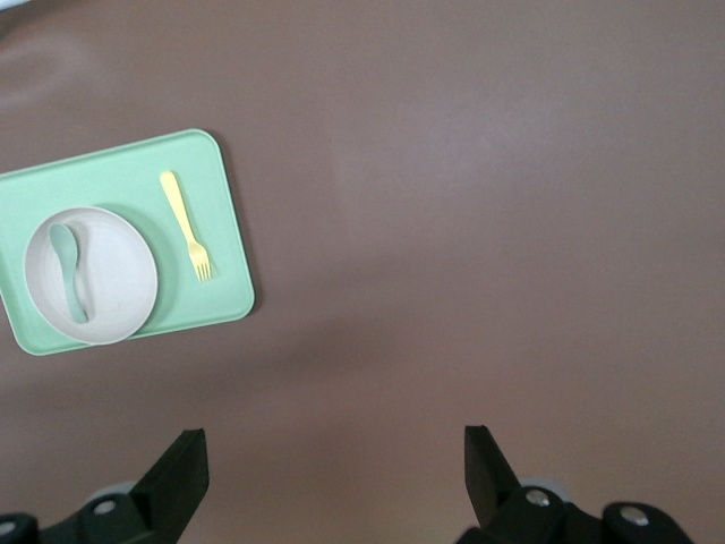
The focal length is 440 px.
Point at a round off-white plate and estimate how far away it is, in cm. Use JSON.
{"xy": [117, 280], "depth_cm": 63.0}
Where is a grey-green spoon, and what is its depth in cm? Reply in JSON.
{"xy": [64, 243], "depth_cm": 61.8}
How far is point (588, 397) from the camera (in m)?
0.603
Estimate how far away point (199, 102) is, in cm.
58.2
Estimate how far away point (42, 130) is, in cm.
60.7
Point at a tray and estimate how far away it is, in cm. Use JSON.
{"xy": [117, 178], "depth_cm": 60.8}
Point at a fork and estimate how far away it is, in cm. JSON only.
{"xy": [197, 254], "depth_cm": 61.4}
